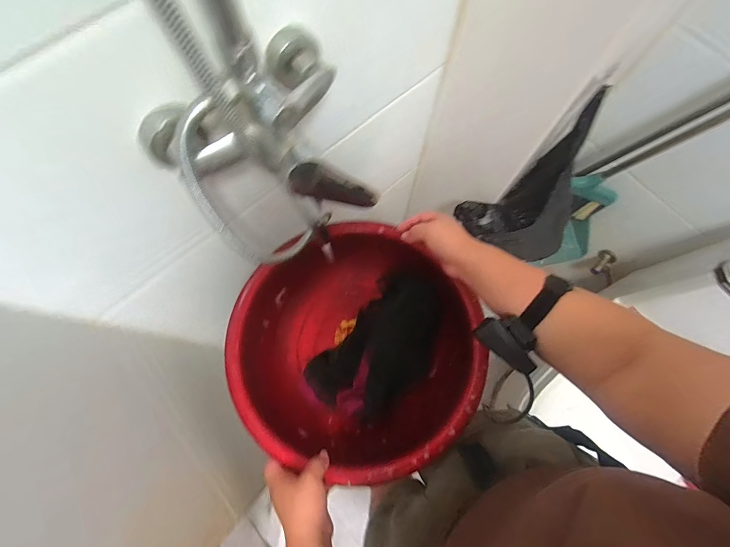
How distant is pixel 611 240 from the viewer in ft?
3.643

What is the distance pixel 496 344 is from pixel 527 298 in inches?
2.46

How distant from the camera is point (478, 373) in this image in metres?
0.474

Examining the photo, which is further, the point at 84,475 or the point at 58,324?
the point at 58,324

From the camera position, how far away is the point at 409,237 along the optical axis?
1.601ft

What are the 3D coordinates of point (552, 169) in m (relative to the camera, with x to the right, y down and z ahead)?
(0.383, -0.213, 0.718)

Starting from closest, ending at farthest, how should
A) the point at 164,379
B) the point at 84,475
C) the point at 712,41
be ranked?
the point at 84,475 → the point at 164,379 → the point at 712,41

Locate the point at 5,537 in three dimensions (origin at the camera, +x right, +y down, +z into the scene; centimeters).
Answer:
(-23.0, 16.9, 22.4)

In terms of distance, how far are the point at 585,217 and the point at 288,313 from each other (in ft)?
2.995

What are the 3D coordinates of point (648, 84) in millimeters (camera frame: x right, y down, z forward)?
(647, -432, 802)

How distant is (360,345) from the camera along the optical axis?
589 millimetres

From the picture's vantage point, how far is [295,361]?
59.4cm

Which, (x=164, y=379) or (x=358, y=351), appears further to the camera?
(x=358, y=351)

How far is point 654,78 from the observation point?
2.590 feet

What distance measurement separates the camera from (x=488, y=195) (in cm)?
86.5

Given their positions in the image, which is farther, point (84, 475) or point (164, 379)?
point (164, 379)

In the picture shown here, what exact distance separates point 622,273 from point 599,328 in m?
1.005

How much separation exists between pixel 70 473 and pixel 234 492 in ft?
0.661

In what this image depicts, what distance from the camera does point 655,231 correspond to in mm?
981

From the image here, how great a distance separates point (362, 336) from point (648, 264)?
0.986 meters

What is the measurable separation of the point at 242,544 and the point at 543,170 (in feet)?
3.321

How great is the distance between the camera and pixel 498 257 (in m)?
0.416

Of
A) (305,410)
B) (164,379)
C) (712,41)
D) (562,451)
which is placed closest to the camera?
(562,451)
